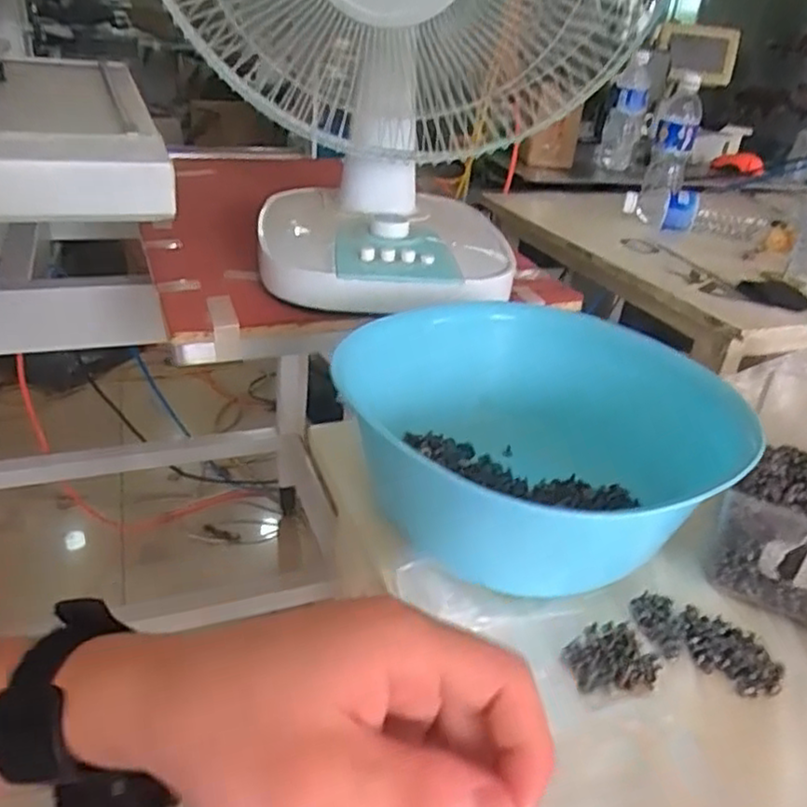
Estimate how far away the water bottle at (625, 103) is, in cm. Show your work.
Edges: (645, 49), (609, 170)
True span ≈ 26.2 cm
Span in the image = √((645 - 609)² + (170 - 49)²) = 126 px
Focal length ≈ 690 px
Depth = focal length × true span / span in the image = 690 × 26.2 / 126 = 143.5 cm
